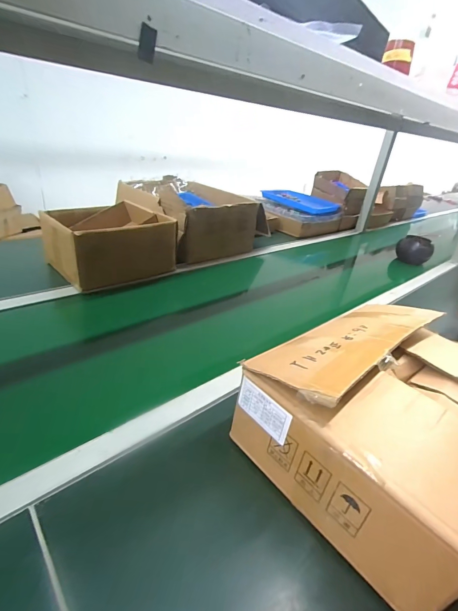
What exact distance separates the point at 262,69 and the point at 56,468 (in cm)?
52.4

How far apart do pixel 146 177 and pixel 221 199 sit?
174.8 cm

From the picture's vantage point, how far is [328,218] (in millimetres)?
1486

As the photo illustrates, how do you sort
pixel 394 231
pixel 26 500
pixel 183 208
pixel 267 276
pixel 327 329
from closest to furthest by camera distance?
pixel 26 500 → pixel 327 329 → pixel 183 208 → pixel 267 276 → pixel 394 231

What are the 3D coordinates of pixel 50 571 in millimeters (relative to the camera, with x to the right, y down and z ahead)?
(-183, 273, 331)

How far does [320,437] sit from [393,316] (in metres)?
0.26

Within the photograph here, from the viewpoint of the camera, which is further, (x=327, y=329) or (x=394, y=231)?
(x=394, y=231)

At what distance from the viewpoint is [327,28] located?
413 mm

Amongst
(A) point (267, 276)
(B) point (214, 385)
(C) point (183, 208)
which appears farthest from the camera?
(A) point (267, 276)

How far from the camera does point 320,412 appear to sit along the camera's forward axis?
35.2 cm

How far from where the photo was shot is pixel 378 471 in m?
0.30

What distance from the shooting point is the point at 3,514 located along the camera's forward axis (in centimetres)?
34.8

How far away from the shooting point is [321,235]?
1.52 meters

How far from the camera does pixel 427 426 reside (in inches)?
13.54

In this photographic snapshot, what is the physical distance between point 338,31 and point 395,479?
530 millimetres

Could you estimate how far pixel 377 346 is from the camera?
40.4 cm

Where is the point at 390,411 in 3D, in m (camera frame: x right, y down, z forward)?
(0.178, 0.117, 0.355)

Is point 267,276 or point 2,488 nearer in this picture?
point 2,488

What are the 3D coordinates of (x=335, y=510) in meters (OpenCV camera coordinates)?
(0.114, 0.219, 0.344)

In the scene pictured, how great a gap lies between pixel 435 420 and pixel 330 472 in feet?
0.42

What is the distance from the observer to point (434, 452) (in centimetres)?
31.9

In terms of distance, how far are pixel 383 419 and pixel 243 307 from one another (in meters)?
0.72

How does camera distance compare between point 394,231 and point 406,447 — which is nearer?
point 406,447
